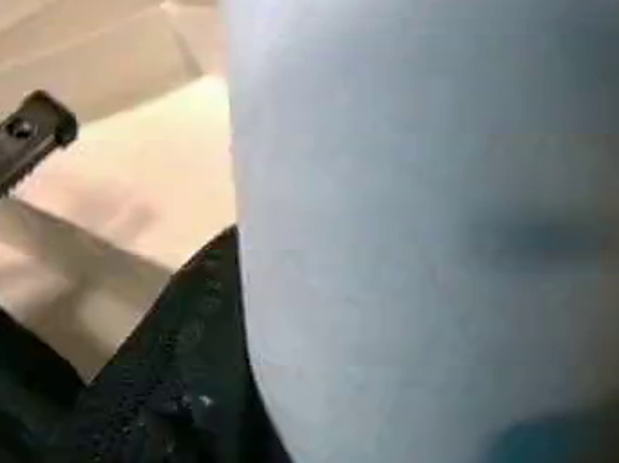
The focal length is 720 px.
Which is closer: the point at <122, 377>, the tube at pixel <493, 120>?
Should be the tube at pixel <493, 120>.
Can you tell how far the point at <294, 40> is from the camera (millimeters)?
The point at <294, 40> sits about 51 millimeters away.
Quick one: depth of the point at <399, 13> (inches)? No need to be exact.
Maybe 2 inches.
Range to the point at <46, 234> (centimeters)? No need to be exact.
Approximately 26 centimeters.
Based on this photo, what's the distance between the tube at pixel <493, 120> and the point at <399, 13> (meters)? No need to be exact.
The distance is about 0.01 meters.
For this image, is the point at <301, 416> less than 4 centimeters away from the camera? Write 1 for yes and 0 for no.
0
